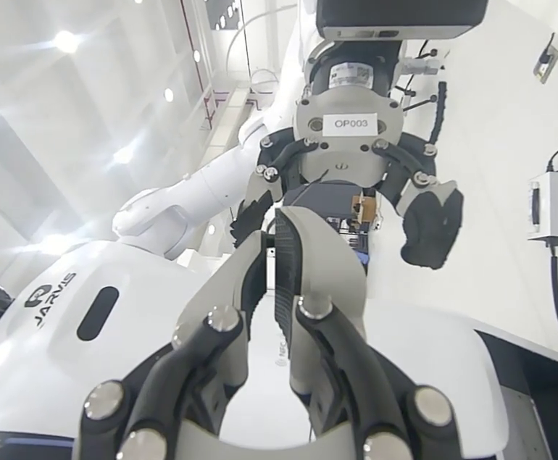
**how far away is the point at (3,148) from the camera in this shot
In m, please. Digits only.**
3.89

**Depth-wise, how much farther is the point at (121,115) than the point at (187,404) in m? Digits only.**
5.34

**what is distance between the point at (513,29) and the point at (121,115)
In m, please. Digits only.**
5.47

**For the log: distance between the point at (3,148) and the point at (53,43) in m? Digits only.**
1.64

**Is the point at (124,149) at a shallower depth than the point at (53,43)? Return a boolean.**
False

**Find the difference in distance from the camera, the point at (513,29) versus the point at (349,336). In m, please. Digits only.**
1.59

